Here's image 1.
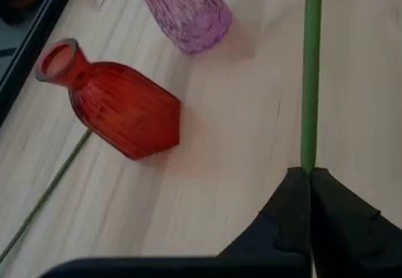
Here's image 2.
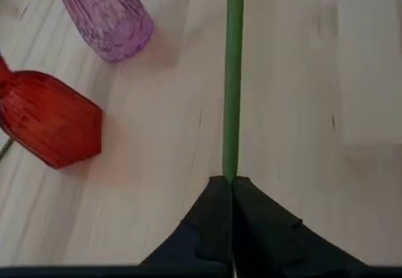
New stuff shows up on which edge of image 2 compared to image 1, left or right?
right
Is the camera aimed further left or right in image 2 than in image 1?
right
